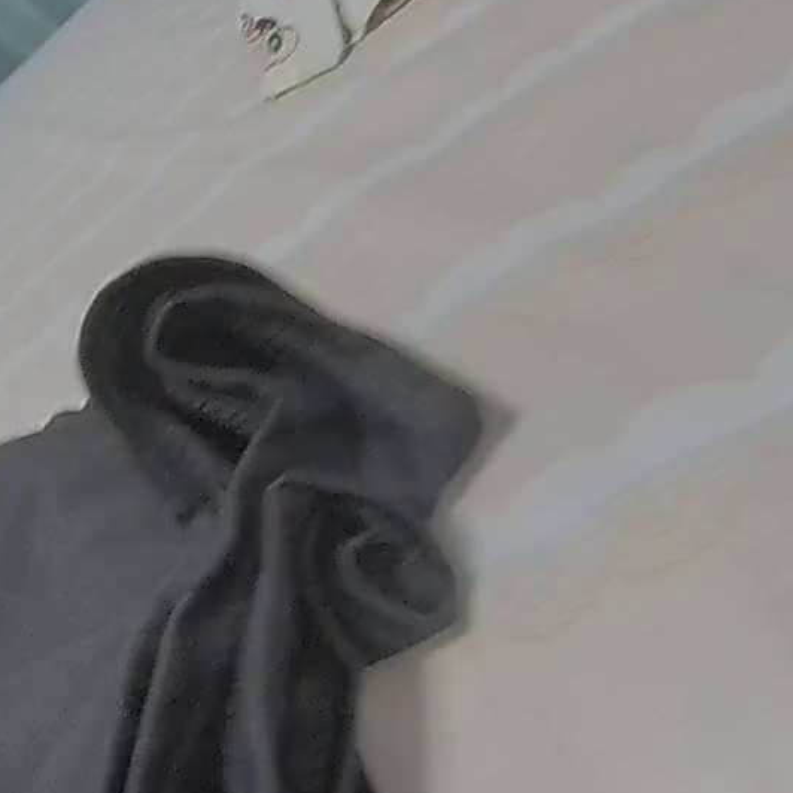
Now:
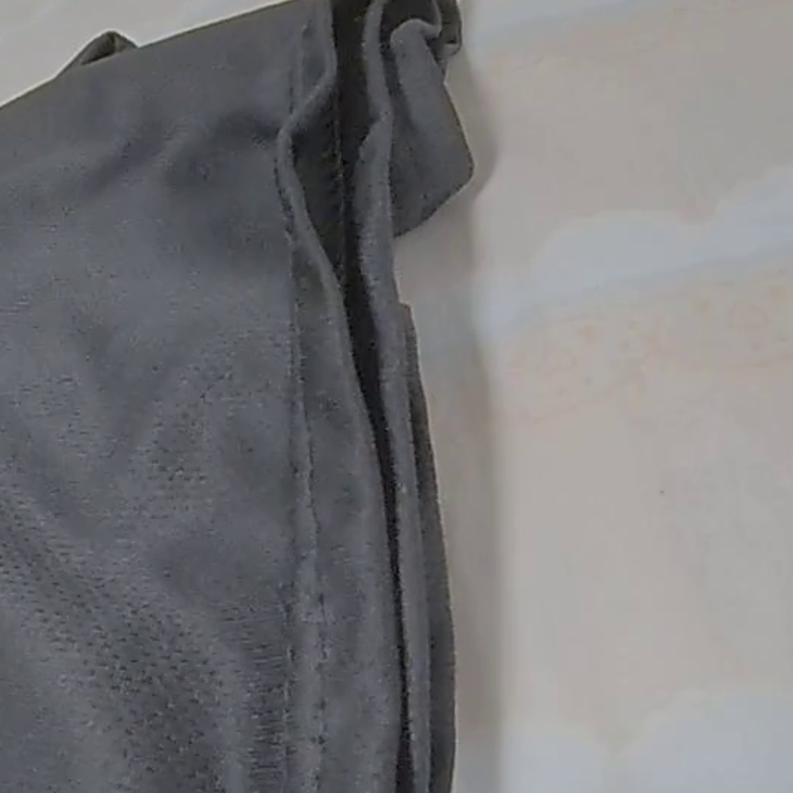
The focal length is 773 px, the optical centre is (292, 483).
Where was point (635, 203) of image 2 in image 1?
[694, 377]
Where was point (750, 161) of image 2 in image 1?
[779, 322]
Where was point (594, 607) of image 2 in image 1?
[745, 716]
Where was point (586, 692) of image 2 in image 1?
[756, 787]
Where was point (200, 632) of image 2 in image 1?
moved
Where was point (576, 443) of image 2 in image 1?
[696, 586]
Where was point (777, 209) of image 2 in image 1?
out of view
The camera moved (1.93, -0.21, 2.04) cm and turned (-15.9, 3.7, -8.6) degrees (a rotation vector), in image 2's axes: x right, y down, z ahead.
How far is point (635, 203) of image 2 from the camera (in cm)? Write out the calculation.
Same point in image 1: (694, 377)
Lens distortion: too large to triangulate
Depth by eye ~ 11.8 cm
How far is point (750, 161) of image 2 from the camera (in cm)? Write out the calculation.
Same point in image 1: (779, 322)
Lens distortion: too large to triangulate
Depth by eye ~ 11.0 cm
